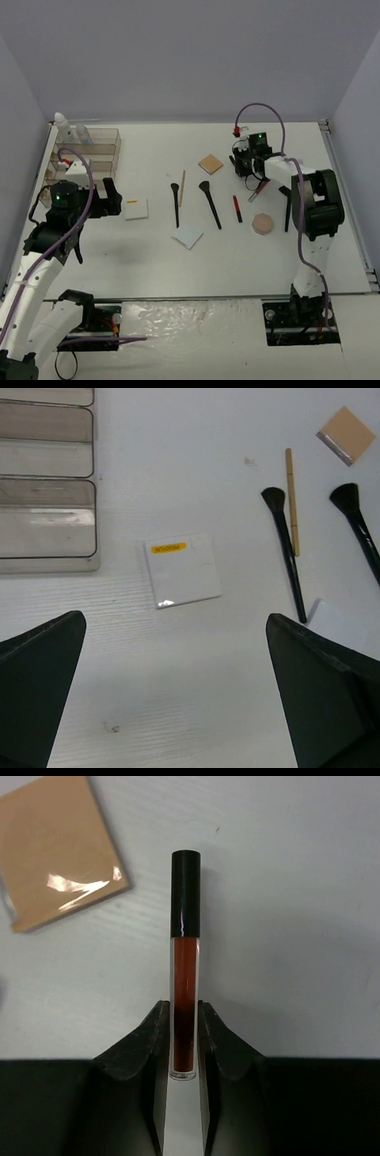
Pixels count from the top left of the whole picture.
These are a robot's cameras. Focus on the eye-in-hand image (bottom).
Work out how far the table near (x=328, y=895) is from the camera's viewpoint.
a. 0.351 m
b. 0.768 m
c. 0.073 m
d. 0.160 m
d
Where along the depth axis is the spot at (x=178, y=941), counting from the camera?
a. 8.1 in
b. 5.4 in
b
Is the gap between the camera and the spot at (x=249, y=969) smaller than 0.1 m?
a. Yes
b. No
b
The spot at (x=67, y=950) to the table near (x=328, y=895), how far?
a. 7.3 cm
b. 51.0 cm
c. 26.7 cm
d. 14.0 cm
d
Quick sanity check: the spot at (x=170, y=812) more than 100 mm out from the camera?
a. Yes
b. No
a
